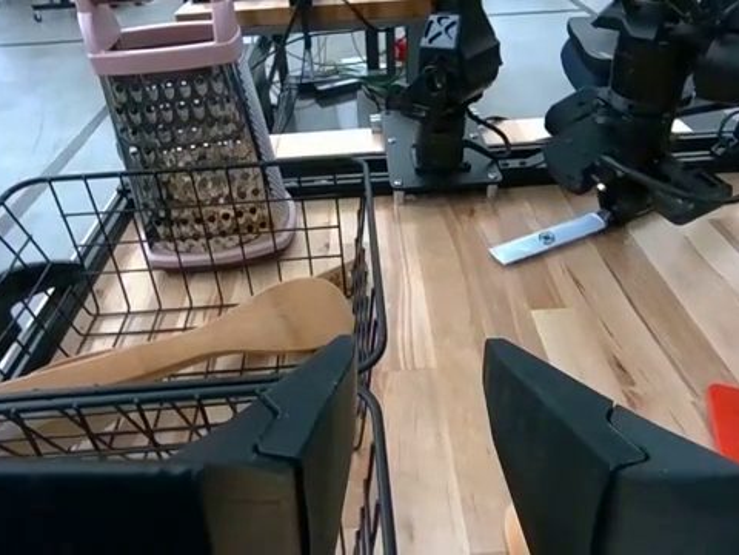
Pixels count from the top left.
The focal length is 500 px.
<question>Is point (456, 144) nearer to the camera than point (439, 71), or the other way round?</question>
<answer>point (439, 71)</answer>
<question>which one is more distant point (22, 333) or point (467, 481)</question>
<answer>point (22, 333)</answer>
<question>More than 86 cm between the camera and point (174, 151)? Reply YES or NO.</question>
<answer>NO</answer>
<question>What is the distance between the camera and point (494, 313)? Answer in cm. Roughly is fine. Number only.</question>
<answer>45</answer>
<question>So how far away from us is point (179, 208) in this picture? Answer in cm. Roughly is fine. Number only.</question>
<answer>50</answer>
